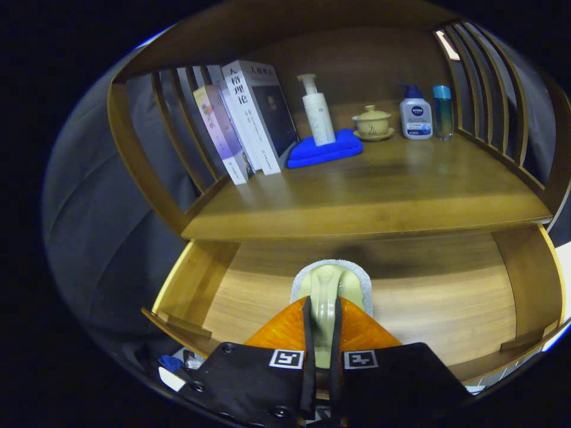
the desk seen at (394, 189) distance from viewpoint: 196 millimetres.
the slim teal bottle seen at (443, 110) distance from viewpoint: 222 millimetres.
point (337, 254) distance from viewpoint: 289 millimetres.
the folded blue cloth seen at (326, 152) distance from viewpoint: 313 millimetres.
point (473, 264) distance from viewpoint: 167 millimetres.
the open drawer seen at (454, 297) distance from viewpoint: 150 millimetres.
